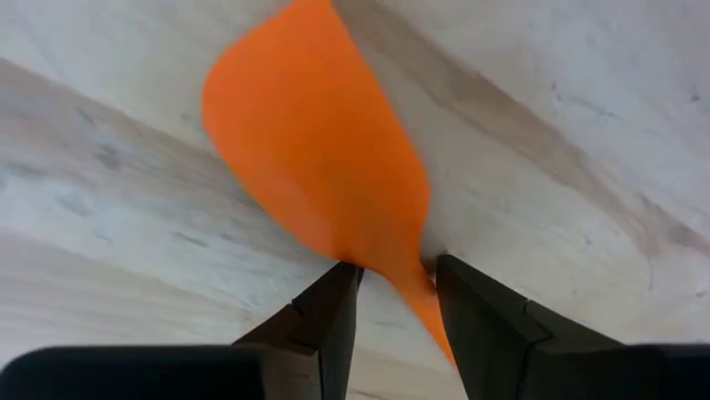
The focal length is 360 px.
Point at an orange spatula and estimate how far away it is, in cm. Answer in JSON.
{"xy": [304, 128], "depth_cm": 7.8}
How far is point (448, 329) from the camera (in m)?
0.09
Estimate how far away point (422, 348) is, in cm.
13.2
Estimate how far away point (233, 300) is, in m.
0.11
